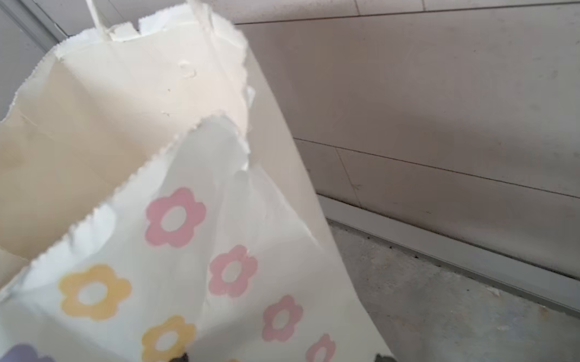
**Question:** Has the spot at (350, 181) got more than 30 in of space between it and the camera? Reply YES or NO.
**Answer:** NO

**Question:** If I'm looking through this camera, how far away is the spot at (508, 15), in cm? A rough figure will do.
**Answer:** I'd say 16 cm.

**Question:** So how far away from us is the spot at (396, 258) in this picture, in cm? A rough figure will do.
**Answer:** 32 cm.

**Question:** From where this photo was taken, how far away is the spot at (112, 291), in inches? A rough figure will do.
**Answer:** Roughly 3 in.

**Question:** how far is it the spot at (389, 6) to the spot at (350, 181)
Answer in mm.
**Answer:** It comes to 186 mm.

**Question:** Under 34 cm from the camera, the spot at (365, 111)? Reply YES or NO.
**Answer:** YES

